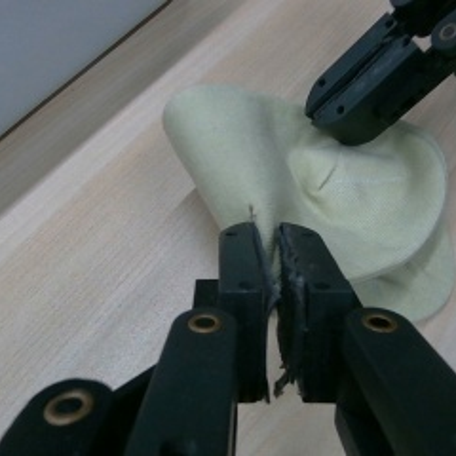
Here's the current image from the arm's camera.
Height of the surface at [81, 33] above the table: 2.4 cm
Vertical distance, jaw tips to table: 4.0 cm
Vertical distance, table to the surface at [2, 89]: 2.5 cm
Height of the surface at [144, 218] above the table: 0.0 cm
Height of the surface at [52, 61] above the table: 2.2 cm
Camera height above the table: 14.4 cm
